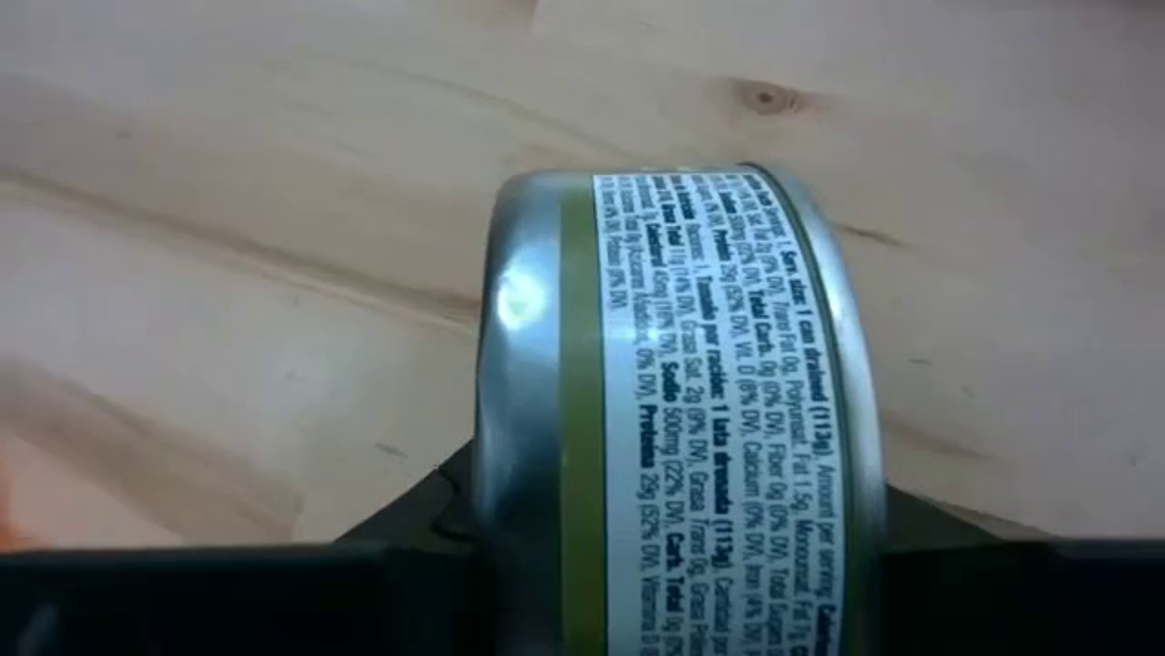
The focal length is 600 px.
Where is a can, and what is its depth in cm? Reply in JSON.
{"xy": [681, 485], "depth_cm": 5.7}
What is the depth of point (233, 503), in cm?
16.2
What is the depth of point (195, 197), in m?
0.18
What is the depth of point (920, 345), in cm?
13.2
